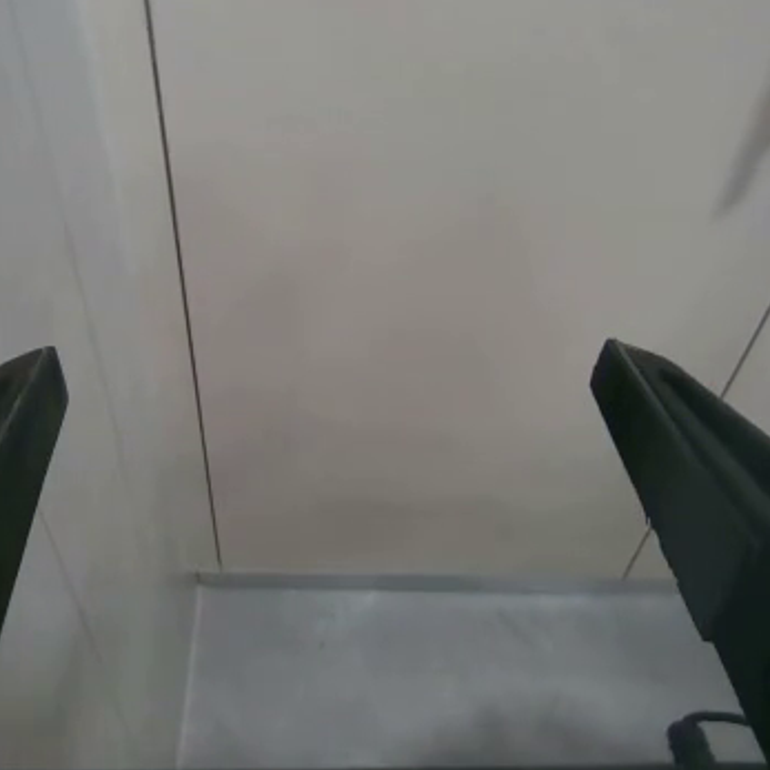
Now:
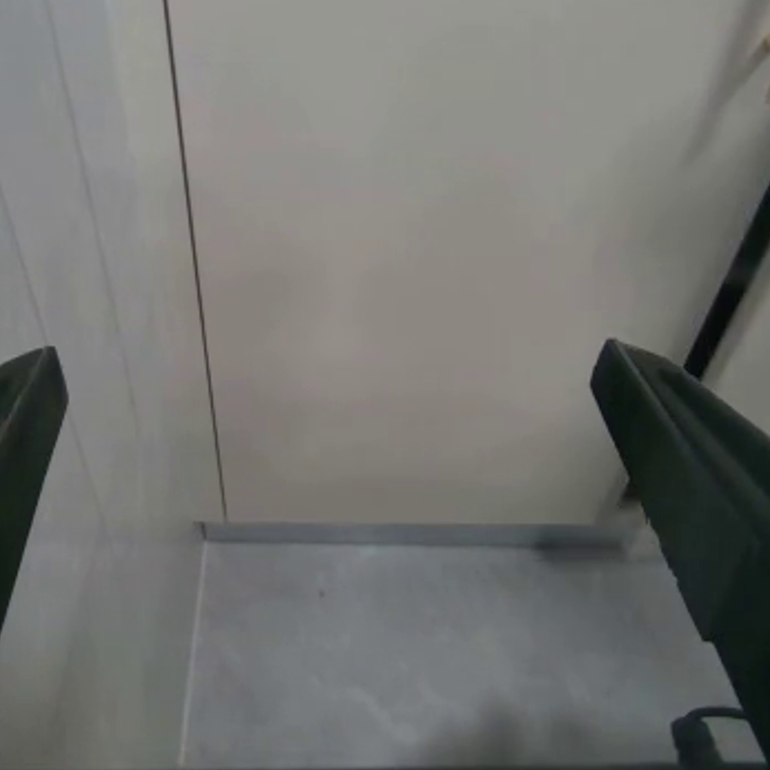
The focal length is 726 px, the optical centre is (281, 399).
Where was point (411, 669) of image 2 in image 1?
[415, 725]
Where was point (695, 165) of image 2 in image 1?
[730, 216]
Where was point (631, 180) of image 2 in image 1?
[659, 232]
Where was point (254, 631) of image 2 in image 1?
[250, 683]
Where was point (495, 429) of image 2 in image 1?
[507, 481]
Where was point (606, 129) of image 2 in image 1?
[635, 179]
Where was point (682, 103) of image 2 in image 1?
[718, 151]
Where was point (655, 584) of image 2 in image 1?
[670, 633]
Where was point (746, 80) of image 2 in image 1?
out of view
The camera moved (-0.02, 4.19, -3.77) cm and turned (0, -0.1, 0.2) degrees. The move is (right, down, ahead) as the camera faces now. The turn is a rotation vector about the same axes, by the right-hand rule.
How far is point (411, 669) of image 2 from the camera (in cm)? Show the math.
In image 1: (415, 725)
Lens distortion: small
Corrected for the turn = (415, 725) rotated by (0, 0.1, -0.2) degrees = (417, 725)
Disparity in y = 725 - 669 = 56 px
Pixels from centre = 725 - 399 = 326 px
Depth = (focal length * move down - pixels from centre * move ahead) / disparity = (726 * 4.19 - 326 * (-3.77)) / 56 = (3041.94 - (-1229.02)) / 56 = 4270.96 / 56 = 76.3 cm
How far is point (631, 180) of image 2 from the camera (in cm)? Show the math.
In image 1: (659, 232)
Lens distortion: small
Corrected for the turn = (659, 232) rotated by (0, 0.1, -0.2) degrees = (660, 231)
Disparity in y = 231 - 180 = 51 px
Pixels from centre = 231 - 399 = -168 px
Depth = (focal length * move down - pixels from centre * move ahead) / disparity = (726 * 4.19 - (-168) * (-3.77)) / 51 = (3041.94 - 633.36) / 51 = 2408.58 / 51 = 47.2 cm
